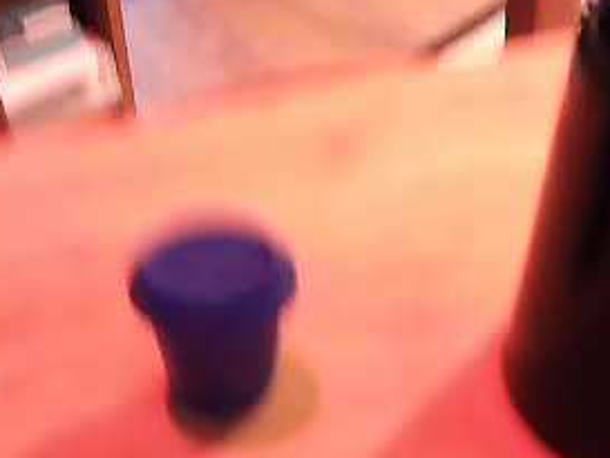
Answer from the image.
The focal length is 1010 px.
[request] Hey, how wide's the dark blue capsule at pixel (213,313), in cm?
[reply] 3.1 cm
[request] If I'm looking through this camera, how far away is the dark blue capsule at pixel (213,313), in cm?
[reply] 21.0 cm
